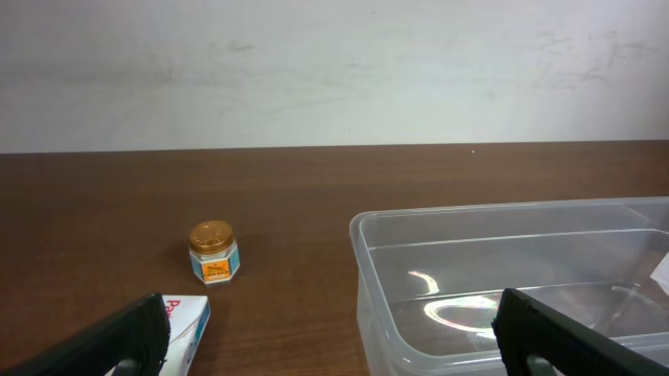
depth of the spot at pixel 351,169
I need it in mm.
551 millimeters or so.
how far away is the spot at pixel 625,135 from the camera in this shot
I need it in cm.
About 73.0 centimeters.
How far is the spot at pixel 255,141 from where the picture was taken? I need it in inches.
It's roughly 24.0 inches from the lens.
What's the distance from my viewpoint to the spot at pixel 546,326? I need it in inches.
Looks like 2.9 inches.
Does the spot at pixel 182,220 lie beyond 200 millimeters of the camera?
Yes.
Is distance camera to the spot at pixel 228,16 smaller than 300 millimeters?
No.
